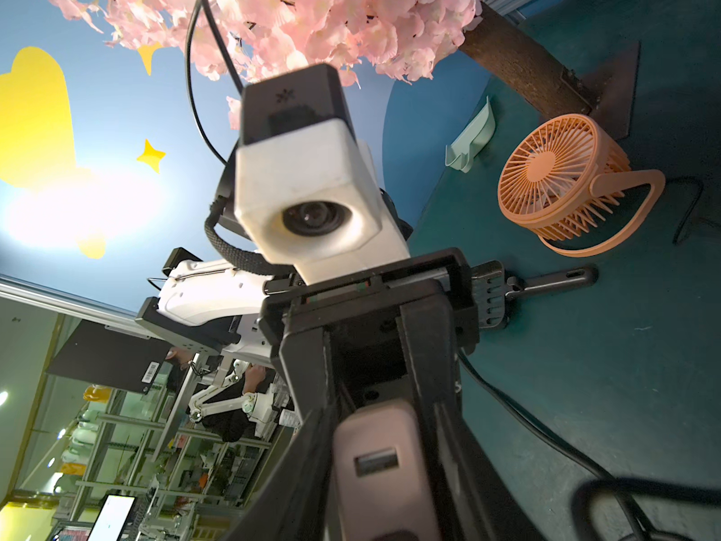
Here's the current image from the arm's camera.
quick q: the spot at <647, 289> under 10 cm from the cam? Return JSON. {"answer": false}
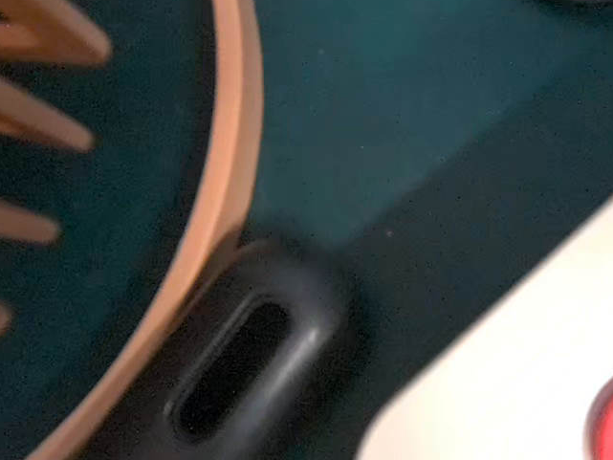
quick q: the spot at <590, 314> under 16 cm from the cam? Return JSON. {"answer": true}
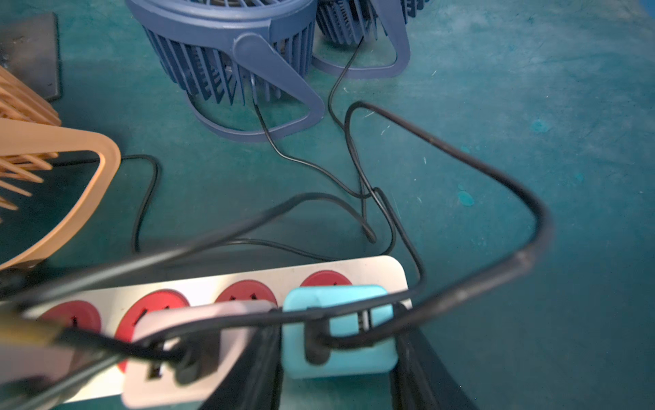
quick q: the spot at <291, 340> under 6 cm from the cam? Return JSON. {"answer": false}
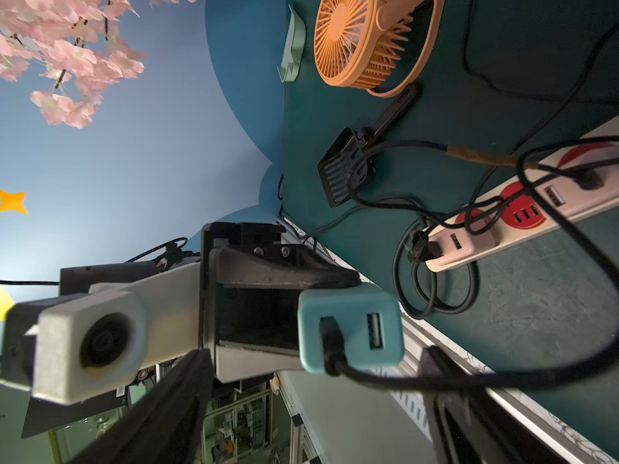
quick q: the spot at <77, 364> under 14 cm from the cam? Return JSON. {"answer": true}
